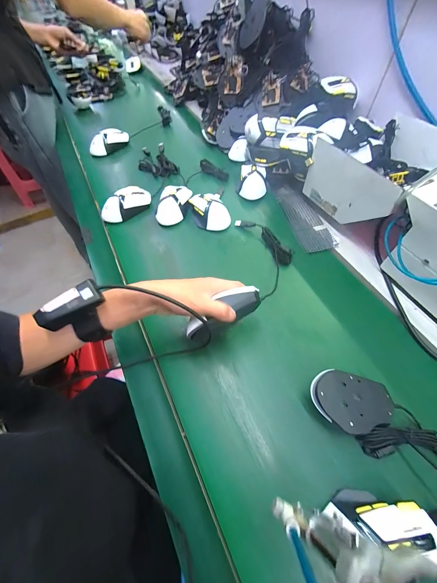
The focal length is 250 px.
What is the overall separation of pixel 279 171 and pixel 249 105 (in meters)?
0.253

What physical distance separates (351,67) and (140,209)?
722mm

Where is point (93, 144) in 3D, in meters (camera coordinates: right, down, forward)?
(-0.377, -0.445, 0.745)

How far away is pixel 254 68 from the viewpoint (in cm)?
69.2

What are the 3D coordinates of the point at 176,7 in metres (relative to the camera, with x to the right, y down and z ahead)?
(-0.197, -1.324, 1.151)

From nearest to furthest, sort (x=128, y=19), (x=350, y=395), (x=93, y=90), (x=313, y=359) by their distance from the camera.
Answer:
(x=350, y=395)
(x=313, y=359)
(x=128, y=19)
(x=93, y=90)

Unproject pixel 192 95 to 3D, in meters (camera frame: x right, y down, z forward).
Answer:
(-0.095, -0.729, 0.917)

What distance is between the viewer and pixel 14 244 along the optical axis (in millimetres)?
1802

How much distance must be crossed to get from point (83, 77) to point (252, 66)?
832 millimetres

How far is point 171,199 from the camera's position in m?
0.570

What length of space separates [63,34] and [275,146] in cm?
93.5

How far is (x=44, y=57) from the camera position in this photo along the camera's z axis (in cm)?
126.7

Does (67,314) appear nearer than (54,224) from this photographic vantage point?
Yes

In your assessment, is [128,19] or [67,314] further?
[128,19]

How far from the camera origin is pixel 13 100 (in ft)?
2.350

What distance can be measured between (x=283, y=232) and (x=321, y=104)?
1.038 feet

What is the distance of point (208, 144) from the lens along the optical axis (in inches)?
30.30

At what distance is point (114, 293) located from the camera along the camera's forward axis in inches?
12.90

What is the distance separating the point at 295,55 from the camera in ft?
2.276

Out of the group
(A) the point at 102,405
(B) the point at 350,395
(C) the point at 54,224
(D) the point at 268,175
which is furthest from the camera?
(C) the point at 54,224

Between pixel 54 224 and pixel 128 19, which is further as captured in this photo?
pixel 54 224

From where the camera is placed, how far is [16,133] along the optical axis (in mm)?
804

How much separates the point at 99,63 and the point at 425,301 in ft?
4.875
